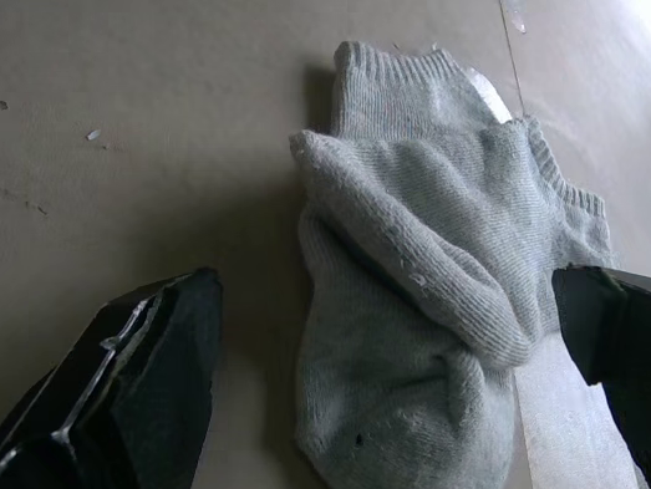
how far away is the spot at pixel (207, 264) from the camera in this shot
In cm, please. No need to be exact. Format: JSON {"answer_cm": 12}
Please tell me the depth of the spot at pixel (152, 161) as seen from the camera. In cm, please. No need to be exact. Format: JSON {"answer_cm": 12}
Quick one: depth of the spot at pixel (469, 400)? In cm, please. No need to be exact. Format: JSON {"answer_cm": 11}
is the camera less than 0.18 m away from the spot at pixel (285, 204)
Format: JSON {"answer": true}
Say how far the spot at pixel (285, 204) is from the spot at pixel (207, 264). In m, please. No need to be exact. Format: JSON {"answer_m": 0.03}
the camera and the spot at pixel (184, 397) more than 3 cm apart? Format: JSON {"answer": true}
